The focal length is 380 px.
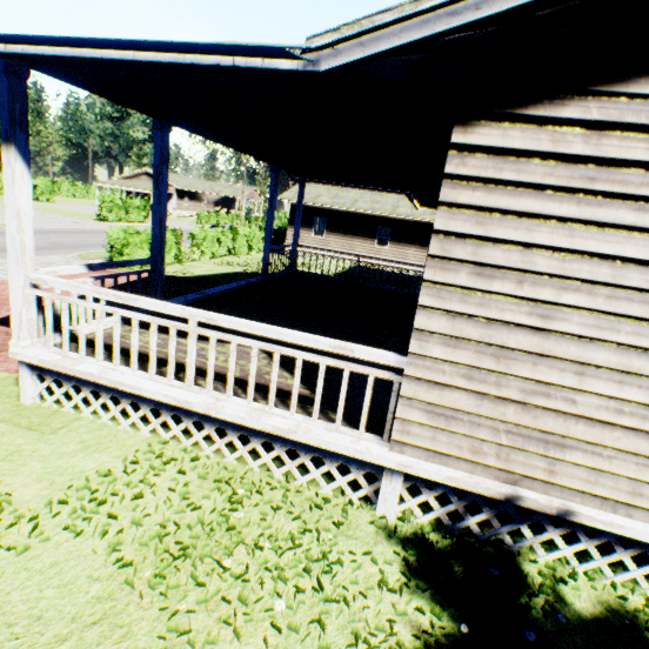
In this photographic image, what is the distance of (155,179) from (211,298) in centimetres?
310

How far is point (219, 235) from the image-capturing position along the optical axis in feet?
80.1

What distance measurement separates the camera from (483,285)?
3.28 m

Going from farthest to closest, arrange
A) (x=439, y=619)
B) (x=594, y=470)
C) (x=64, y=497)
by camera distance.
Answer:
(x=64, y=497) → (x=594, y=470) → (x=439, y=619)

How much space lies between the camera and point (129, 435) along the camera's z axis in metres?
4.87

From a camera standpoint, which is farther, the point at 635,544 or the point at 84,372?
the point at 84,372

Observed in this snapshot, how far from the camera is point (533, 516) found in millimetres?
3750

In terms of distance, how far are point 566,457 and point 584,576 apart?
1.32 meters

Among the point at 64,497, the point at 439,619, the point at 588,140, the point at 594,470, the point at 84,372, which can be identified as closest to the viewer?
the point at 588,140

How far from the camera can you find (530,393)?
339 cm

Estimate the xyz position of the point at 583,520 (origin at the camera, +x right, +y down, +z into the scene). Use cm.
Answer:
(233, 175, 343)

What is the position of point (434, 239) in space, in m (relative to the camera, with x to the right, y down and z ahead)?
(0.98, -0.77, 3.30)

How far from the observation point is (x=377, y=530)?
395 cm

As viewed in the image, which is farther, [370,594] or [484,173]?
[370,594]

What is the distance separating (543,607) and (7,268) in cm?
1865

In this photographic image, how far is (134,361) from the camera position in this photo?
4.66m

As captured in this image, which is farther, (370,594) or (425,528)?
(425,528)

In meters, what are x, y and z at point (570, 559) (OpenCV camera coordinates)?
(2.42, 2.29, 3.77)

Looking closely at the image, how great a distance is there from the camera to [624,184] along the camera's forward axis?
111 inches

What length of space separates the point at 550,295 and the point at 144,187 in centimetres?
6164

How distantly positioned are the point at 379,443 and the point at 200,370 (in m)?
2.69

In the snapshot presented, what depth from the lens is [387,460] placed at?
3.83 metres

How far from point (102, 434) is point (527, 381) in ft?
16.0
